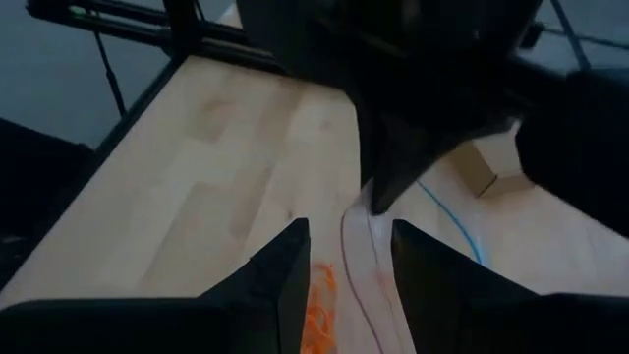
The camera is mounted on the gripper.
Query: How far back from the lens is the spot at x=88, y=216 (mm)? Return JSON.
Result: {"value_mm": 352}
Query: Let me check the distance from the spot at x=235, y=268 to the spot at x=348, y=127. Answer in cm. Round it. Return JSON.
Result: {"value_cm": 25}
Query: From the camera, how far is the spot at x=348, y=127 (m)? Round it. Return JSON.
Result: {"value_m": 0.47}
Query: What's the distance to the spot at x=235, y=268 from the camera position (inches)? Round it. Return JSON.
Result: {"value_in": 13}
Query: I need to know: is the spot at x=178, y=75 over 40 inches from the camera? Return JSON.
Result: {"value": false}
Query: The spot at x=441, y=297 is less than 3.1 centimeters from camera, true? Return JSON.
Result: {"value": false}
